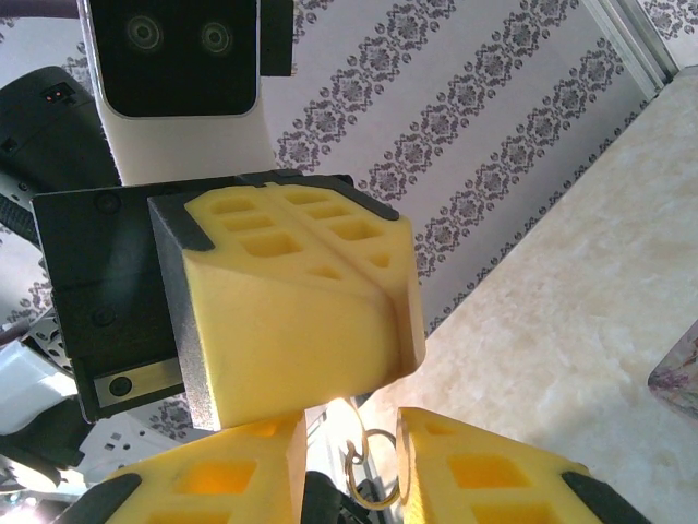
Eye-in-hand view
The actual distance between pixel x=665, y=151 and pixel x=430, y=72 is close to 336 millimetres.
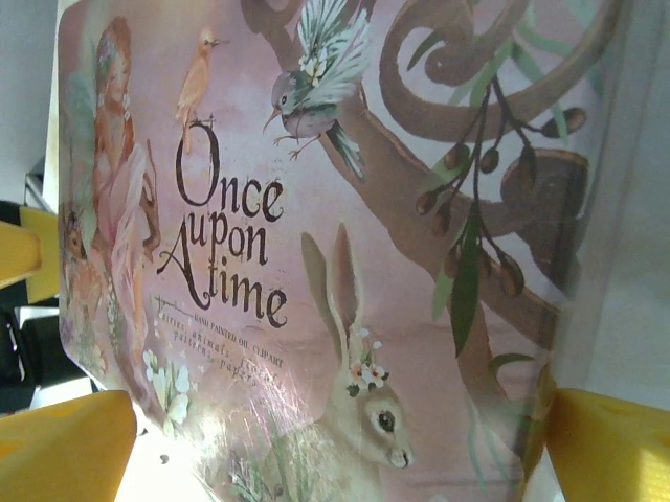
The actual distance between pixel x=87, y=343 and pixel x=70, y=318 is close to 24 millimetres.
